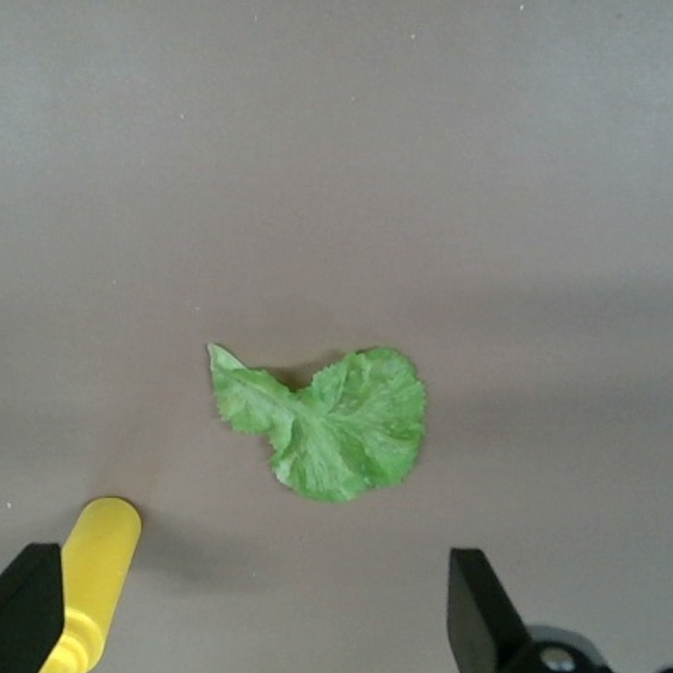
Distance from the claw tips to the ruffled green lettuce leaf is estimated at 31 centimeters.
